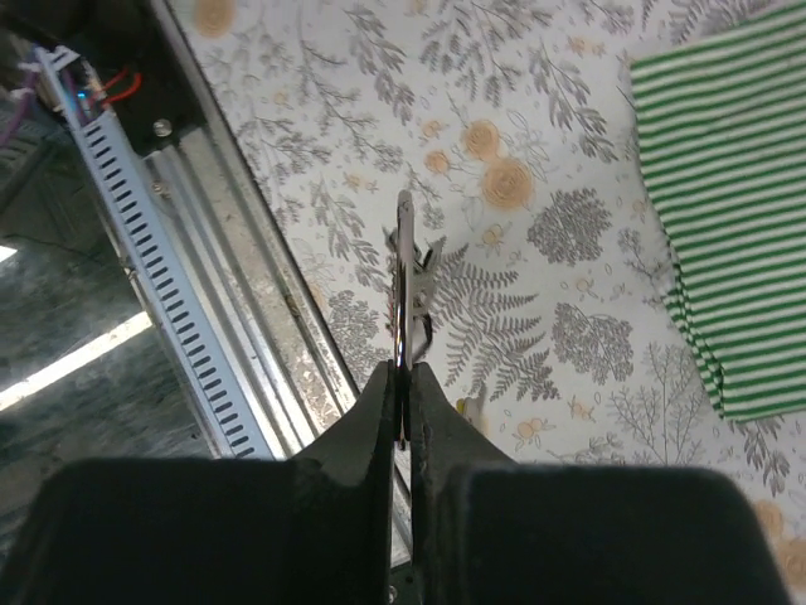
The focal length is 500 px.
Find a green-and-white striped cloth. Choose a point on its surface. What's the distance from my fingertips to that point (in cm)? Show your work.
Where the fingertips would meet: pixel (405, 369), depth ≈ 14.9 cm
Green-and-white striped cloth: pixel (720, 101), depth ≈ 33.8 cm
Forward = object depth - fingertip depth = 33.8 - 14.9 = 18.9 cm
Right of the fingertips ≈ 21.8 cm
Down from the fingertips ≈ -16.2 cm
Total distance = sqrt(forward^2 + right^2 + down^2) = sqrt(18.9^2 + 21.8^2 + (-16.2)^2) = 33.1 cm
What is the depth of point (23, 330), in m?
0.46
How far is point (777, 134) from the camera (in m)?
0.34
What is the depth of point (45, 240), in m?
0.45
